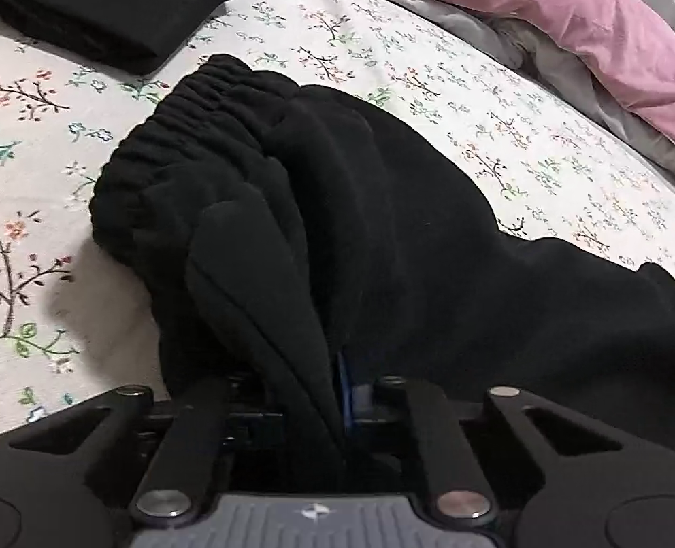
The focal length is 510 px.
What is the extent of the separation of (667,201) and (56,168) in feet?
2.441

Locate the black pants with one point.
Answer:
[399,209]

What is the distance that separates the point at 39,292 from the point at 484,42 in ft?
2.234

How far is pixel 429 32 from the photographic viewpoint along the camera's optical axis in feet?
1.944

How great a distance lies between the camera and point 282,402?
104 mm

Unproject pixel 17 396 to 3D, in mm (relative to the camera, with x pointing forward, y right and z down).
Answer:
(137, -102, 41)

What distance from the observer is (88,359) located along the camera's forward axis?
0.521 feet

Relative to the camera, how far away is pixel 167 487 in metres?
0.064

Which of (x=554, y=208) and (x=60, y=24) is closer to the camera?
(x=60, y=24)

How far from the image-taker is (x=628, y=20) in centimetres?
63.2

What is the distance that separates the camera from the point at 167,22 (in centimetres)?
28.1

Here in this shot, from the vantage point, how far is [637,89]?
653 mm

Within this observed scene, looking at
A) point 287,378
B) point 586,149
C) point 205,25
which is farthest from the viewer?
point 586,149

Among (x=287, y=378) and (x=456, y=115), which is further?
(x=456, y=115)

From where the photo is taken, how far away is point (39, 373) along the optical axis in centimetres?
14.6

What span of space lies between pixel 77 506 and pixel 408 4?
29.01 inches

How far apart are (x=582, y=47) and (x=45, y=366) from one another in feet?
2.496

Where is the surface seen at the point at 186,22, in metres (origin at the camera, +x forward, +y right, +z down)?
(0.303, -0.102, -0.170)
